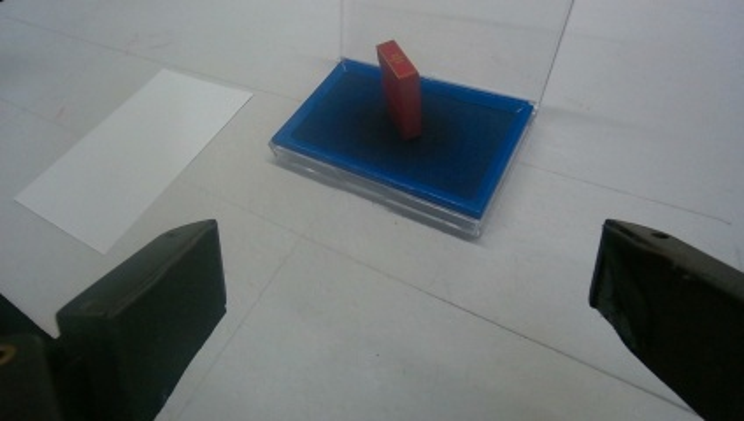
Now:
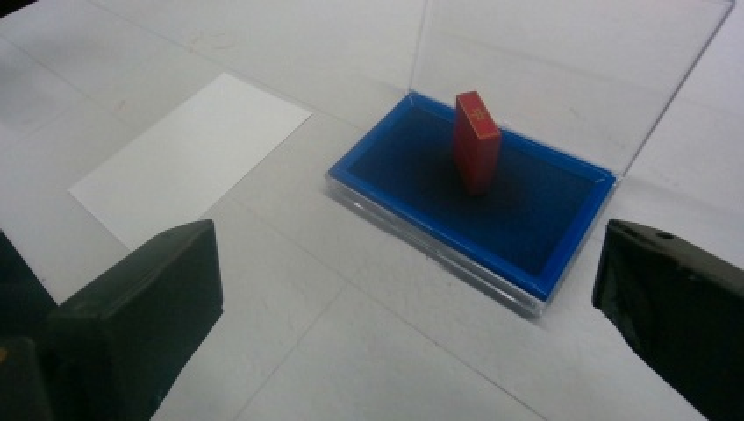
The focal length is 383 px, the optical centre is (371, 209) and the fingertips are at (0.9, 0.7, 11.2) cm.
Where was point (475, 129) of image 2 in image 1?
[395, 71]
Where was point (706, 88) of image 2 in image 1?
[591, 22]
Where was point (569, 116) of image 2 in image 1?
[489, 62]
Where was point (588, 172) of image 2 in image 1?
[508, 105]
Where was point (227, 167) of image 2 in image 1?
[174, 154]
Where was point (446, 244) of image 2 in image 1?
[388, 186]
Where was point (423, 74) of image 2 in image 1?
[352, 42]
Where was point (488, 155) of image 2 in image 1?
[412, 96]
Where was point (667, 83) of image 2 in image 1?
[558, 21]
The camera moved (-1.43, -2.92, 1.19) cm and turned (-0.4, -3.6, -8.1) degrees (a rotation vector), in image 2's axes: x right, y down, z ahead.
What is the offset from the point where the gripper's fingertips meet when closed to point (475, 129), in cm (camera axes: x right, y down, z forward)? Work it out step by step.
In image 1: (395, 71)
Lens distortion: small
Corrected for the turn = (395, 71) rotated by (0.4, 3.6, 8.1) degrees = (439, 73)
Shift in y = 73 - 129 = -56 px
Pixels from centre = 73 - 209 = -136 px
Depth = (focal length * move down - pixels from centre * move ahead) / shift = (383 * (-2.92) - (-136) * 1.19) / (-56) = (-1118.36 - (-161.84)) / (-56) = -956.52 / (-56) = 17.1 cm
Right of the camera = (x - centre x) * depth / focal length = (475 - 371) * 17.1 / 383 = 4.6 cm
Down from the camera = (y - centre y) * depth / focal length = (129 - 209) * 17.1 / 383 = -3.6 cm
From the fingertips = (right, down, depth) - fingertips = (4.6, -3.6, 17.1) - (0.9, 0.7, 11.2) = (3.7, -4.3, 5.9) cm
If I closed now, would that point be between the fingertips? no
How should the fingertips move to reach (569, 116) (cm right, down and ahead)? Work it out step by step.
In image 1: (489, 62)
Lens distortion: small
Corrected for the turn = (489, 62) rotated by (0.4, 3.6, 8.1) degrees = (537, 76)
Shift in y = 76 - 116 = -40 px
Pixels from centre = 76 - 209 = -133 px
Depth = (focal length * move down - pixels from centre * move ahead) / shift = (383 * (-2.92) - (-133) * 1.19) / (-40) = (-1118.36 - (-158.27)) / (-40) = -960.09 / (-40) = 24.0 cm
Right of the camera = (x - centre x) * depth / focal length = (569 - 371) * 24.0 / 383 = 12.4 cm
Down from the camera = (y - centre y) * depth / focal length = (116 - 209) * 24.0 / 383 = -5.8 cm
From the fingertips = (right, down, depth) - fingertips = (12.4, -5.8, 24.0) - (0.9, 0.7, 11.2) = (11.5, -6.5, 12.8) cm
If I closed now, would that point be between the fingertips? no
